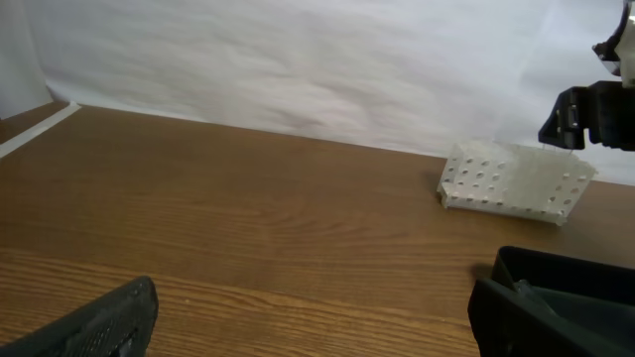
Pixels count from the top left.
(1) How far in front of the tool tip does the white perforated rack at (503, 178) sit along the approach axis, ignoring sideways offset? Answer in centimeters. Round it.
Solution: 35
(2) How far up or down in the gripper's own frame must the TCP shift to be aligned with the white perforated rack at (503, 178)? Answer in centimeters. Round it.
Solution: 13 down
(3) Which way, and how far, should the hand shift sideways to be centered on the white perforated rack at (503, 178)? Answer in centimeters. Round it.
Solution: 25 to the right
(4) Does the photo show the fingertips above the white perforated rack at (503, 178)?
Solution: no
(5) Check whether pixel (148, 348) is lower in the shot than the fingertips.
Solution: yes
